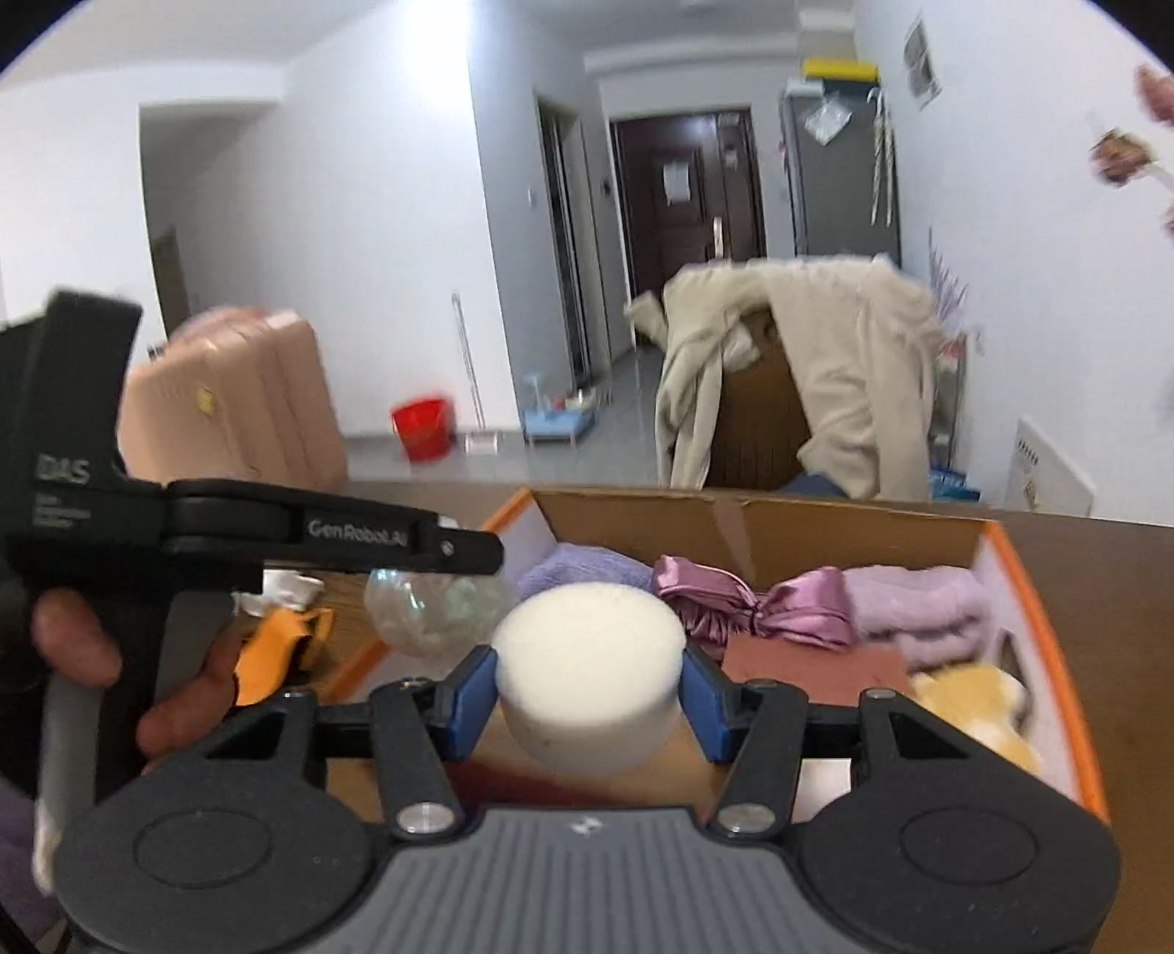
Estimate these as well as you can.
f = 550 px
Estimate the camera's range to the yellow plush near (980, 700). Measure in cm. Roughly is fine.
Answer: 19 centimeters
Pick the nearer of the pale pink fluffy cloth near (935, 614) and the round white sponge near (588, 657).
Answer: the round white sponge
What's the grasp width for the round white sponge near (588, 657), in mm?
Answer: 43 millimeters
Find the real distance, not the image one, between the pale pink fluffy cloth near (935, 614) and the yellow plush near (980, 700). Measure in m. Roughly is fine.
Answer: 0.08 meters
